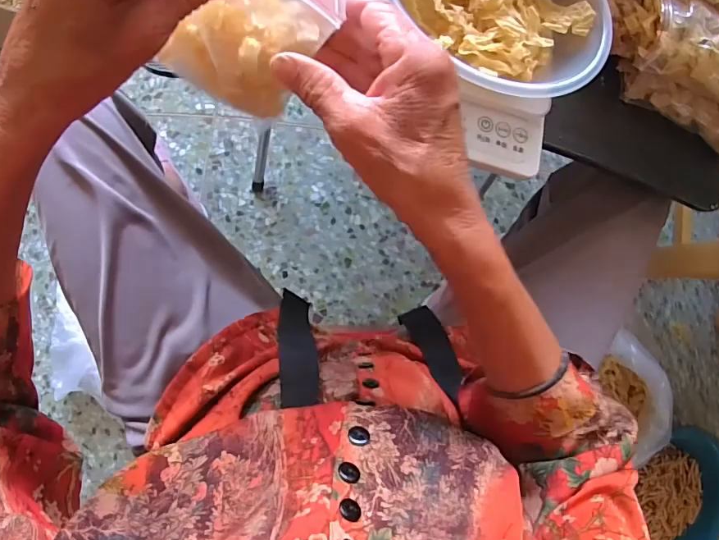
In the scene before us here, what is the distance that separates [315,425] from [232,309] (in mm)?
189

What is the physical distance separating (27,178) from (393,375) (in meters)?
0.287

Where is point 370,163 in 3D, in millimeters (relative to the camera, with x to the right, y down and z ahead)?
(6, -50, 233)

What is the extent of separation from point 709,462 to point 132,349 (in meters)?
1.121

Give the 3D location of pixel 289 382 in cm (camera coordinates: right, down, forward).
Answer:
(-5.5, 8.7, 38.5)

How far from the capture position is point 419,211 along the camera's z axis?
0.784 feet

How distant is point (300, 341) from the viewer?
1.492 feet

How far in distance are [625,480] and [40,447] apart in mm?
380

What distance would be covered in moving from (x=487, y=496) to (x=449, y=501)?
2.9 centimetres

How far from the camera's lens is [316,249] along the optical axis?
884 mm

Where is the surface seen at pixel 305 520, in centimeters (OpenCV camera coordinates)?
(-2.4, 11.5, 21.1)

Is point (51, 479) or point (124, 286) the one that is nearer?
point (51, 479)

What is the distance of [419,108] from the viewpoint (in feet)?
0.739

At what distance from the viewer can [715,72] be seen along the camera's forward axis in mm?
329

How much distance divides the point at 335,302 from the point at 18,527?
71.8cm

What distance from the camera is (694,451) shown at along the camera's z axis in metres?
0.892

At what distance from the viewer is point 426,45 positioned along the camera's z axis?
22.1 cm

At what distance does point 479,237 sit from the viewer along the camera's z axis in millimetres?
252

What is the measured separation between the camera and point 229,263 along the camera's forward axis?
18.59 inches
